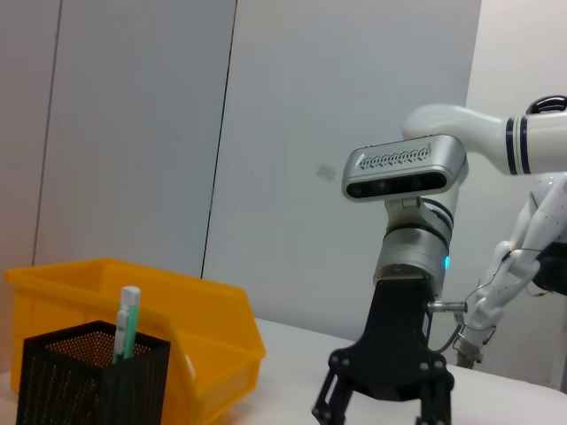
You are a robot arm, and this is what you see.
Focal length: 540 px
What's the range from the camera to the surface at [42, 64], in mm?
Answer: ~559 mm
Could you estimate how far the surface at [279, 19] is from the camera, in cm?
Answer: ~93.0 cm
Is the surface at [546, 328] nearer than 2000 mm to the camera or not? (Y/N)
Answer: N
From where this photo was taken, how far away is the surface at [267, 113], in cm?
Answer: ~94.1 cm
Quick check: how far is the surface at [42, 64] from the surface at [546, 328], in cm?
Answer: ~252.0 cm
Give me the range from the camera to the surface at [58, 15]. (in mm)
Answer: ~570 mm
